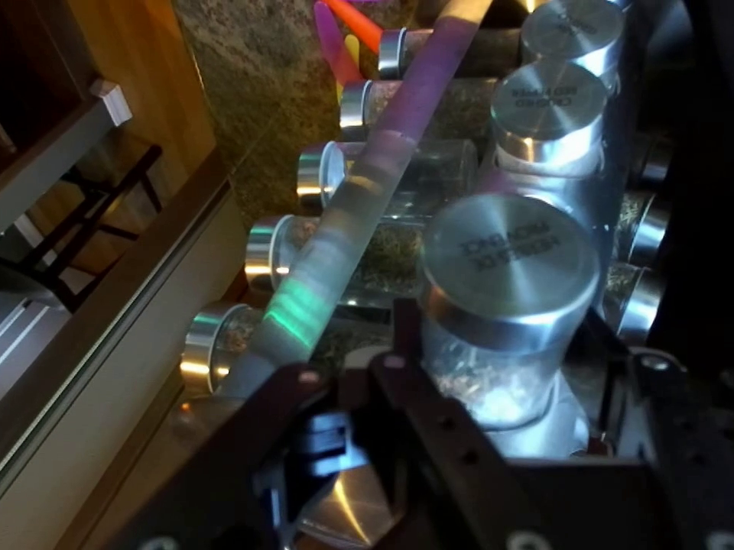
### From the camera, how far is the point at x=338, y=438 (millimetres)?
118

### From the camera, how far is the point at x=7, y=494 (millimetres)?
601

### From the camera, how far is the point at x=60, y=119 (millimetres)?
1963

### From the camera, how far is the point at x=621, y=460 (millimetres)?
98

### From the camera, how far is the point at x=636, y=335 (millimetres)?
222

### From the camera, how far is the point at x=15, y=430 (millimetres)?
642

### What's the camera's distance to the point at x=7, y=357 (millimetres)?
2916

### Next, the distance between the point at x=338, y=438 and the point at x=636, y=335. (in millimetres)
155

